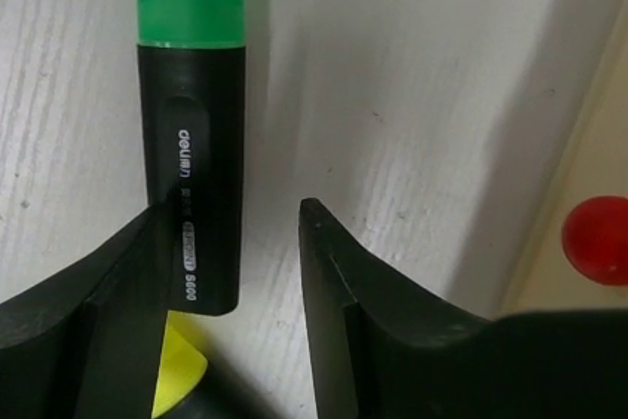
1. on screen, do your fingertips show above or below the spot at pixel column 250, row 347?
above
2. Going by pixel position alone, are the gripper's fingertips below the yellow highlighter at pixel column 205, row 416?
no
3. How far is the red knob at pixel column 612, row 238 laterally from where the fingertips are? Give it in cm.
7.8 cm right
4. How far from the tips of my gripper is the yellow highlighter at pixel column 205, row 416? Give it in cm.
~6.3 cm
